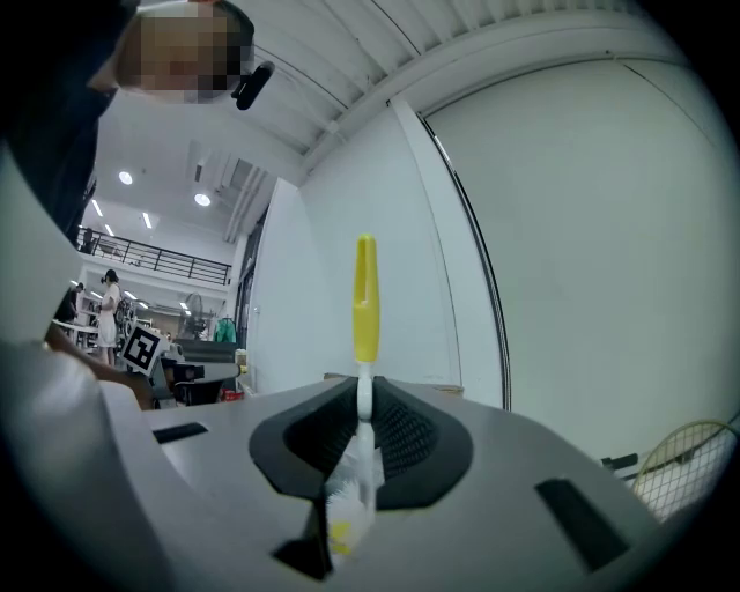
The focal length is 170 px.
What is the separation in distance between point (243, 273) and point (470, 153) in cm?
523.5

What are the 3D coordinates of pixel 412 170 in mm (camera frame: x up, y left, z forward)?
(565, -201, 696)

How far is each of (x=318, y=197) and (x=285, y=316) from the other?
3.177 ft

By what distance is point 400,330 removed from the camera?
1.947ft

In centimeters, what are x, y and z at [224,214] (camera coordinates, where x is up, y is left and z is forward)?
(266.2, 481.6, 462.0)

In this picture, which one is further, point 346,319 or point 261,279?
point 261,279

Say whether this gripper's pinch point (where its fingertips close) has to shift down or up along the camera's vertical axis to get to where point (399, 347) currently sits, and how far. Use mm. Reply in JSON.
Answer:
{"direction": "down", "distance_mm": 132}

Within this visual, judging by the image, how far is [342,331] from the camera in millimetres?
784

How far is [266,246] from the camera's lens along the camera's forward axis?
2023 millimetres

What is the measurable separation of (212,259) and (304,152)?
557.8cm

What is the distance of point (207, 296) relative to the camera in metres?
4.415

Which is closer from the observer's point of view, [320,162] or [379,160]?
[379,160]

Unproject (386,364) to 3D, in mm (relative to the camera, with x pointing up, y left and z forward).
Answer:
(-257, -66, 604)

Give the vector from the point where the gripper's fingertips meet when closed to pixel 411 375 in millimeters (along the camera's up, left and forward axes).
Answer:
(-214, -147, 428)

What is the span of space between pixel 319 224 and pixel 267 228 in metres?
1.589

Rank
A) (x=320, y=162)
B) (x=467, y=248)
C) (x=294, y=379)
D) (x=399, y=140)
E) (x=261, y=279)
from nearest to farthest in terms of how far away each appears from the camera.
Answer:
(x=467, y=248), (x=399, y=140), (x=294, y=379), (x=320, y=162), (x=261, y=279)

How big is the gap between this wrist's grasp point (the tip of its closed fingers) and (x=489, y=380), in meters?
0.439

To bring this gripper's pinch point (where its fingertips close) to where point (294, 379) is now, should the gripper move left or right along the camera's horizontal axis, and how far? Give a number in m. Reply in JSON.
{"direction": "left", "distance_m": 0.466}

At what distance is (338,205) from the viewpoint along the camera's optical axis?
1038 mm

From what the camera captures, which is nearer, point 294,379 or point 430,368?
point 430,368

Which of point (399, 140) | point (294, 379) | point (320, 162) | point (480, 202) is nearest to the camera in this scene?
point (480, 202)

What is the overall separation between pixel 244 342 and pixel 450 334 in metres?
3.837

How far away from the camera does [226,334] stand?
3267 millimetres

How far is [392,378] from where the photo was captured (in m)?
0.576

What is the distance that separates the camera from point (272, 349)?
131.8 cm

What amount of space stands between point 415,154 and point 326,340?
38.53 inches

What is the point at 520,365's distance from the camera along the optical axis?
466 mm
